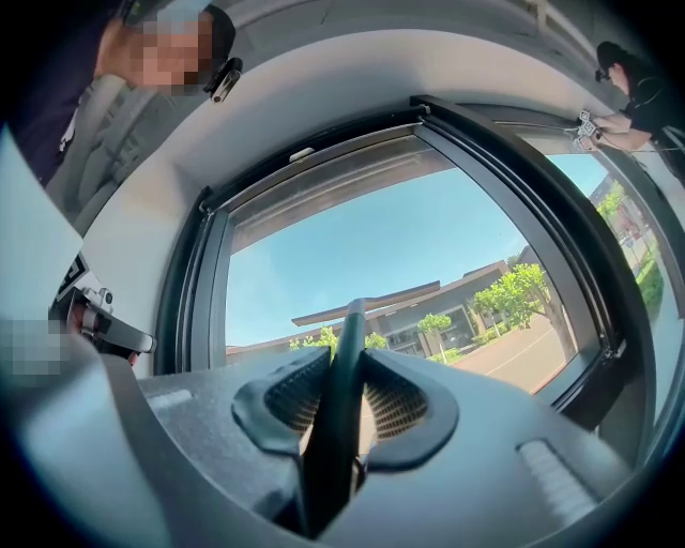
The handle at [340, 384] has a depth from the camera of 84 millimeters.
Along the camera's viewing axis, point [298, 257] is 407 millimeters out.
Measured from the camera, point [422, 223] is 330 millimeters away.
In this image, the depth of point [373, 366] is roughly 86 millimeters.
Of point [302, 356] and point [367, 184], nearest the camera position is point [302, 356].
Point [364, 130] lies at roughly 366 millimeters from the camera.
The range from the camera to point [237, 303] is 409 millimeters.
